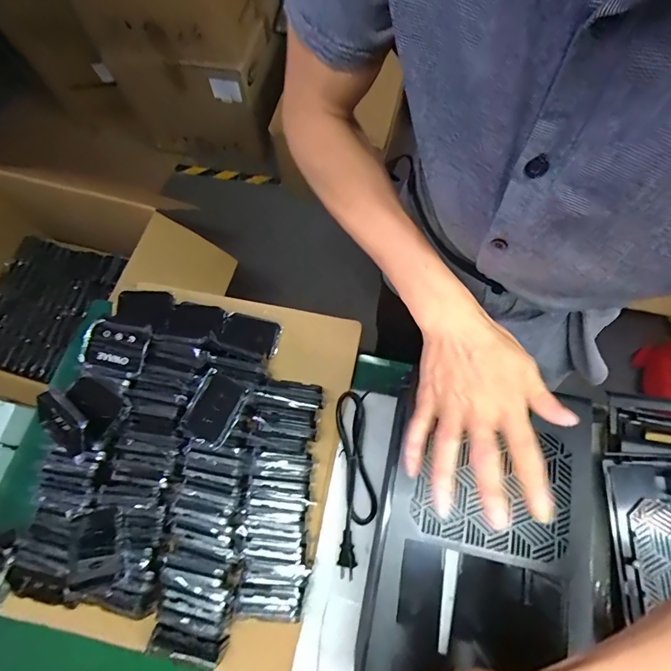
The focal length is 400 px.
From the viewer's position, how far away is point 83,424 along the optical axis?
0.502 meters

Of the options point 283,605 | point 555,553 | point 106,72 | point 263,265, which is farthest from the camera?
point 106,72

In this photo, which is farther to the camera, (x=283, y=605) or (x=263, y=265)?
(x=263, y=265)

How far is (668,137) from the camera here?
0.587 feet

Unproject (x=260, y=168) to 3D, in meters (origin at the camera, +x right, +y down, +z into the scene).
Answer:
(-0.339, -0.759, 1.804)

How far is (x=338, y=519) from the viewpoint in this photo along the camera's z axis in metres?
0.540

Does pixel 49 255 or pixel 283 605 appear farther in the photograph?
pixel 49 255

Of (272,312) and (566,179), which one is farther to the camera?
(272,312)

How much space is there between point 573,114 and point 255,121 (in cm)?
172.7

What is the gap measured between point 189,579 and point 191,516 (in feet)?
0.226

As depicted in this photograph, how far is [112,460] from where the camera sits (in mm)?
529

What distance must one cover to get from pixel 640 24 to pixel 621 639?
0.383m

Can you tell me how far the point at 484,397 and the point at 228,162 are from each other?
1.701 meters

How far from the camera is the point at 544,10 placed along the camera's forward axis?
0.176 metres

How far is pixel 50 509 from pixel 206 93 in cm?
141.4

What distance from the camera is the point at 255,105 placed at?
1.608 metres

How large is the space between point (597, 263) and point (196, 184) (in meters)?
1.717

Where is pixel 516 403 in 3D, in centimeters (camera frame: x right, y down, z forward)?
(14.4, 5.4, 31.7)

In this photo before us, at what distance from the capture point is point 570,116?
7.68 inches

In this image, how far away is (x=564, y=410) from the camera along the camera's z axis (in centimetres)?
31.7

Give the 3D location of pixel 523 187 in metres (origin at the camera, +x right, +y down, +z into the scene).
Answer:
(0.113, -0.089, 0.238)

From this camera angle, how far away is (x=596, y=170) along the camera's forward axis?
208 mm

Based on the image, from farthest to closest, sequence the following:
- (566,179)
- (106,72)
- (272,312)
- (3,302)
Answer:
1. (106,72)
2. (3,302)
3. (272,312)
4. (566,179)
